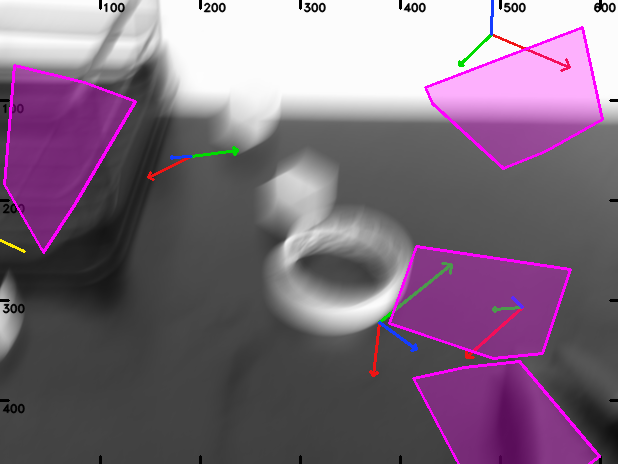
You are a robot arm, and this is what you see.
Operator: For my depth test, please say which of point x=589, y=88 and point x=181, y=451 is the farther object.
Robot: point x=589, y=88
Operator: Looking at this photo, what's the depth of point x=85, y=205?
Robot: approx. 18.4 in
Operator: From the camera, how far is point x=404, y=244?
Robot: approx. 18.2 in
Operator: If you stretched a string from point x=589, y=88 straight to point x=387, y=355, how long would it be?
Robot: approx. 17.0 in
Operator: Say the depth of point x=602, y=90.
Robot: approx. 25.0 in
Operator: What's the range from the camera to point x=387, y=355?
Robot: approx. 14.8 in
